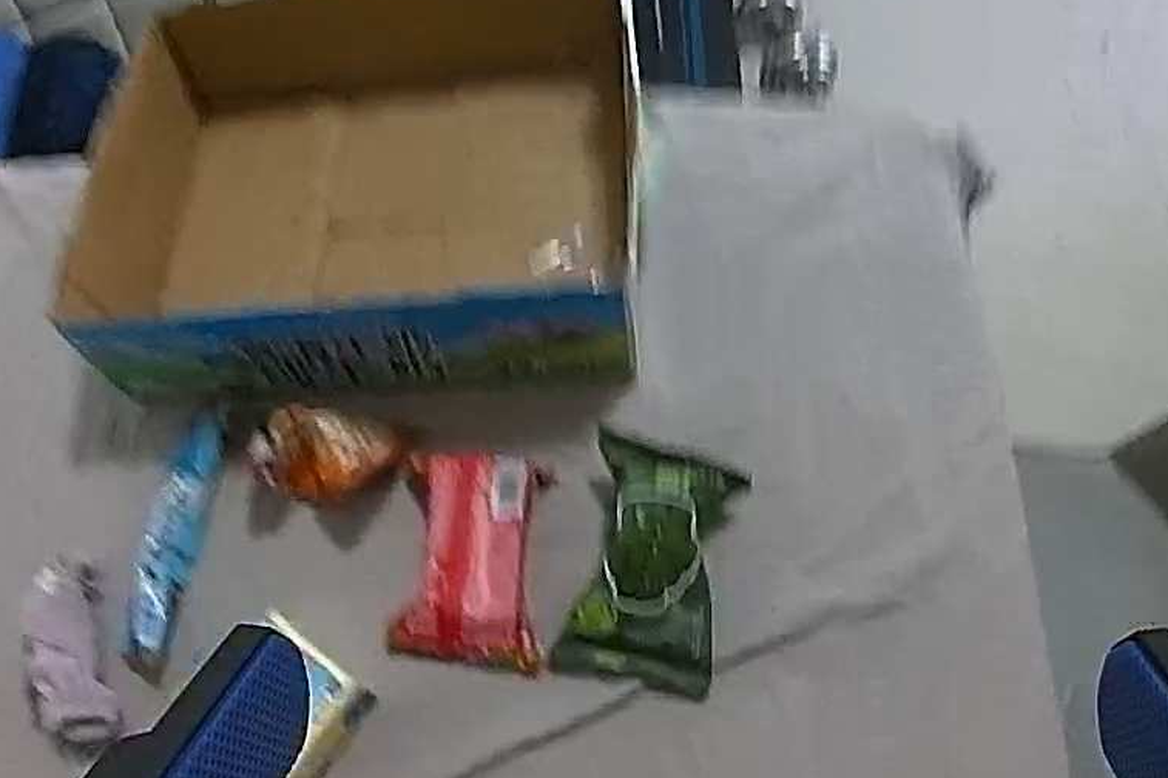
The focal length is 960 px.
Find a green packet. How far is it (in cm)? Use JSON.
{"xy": [636, 619], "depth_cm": 41.0}
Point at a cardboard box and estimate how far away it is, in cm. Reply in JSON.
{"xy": [337, 187], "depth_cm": 53.8}
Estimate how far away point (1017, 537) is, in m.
0.45
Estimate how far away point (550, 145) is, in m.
0.55
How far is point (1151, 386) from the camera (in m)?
1.26
